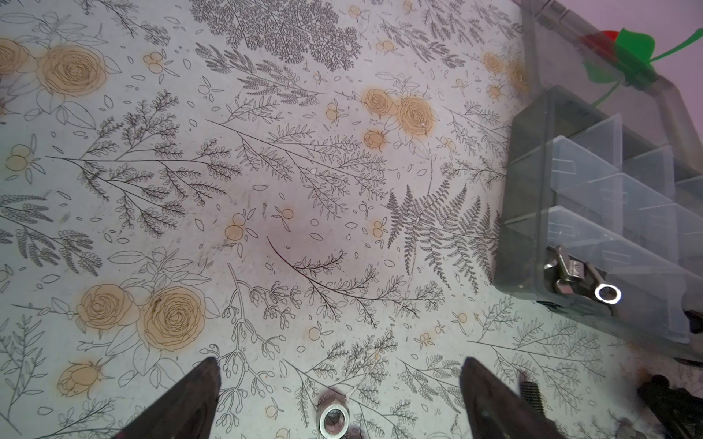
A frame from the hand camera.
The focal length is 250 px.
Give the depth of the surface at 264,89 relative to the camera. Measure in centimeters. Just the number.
21.6
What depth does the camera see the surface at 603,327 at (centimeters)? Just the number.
22.9
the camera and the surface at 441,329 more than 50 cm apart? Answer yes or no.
no
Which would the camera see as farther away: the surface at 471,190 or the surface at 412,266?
surface at 471,190
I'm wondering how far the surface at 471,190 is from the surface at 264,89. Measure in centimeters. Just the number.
21.9
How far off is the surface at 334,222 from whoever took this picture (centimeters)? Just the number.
21.0
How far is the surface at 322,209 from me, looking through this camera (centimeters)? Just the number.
21.0
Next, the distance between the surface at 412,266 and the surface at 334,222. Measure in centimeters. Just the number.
7.9
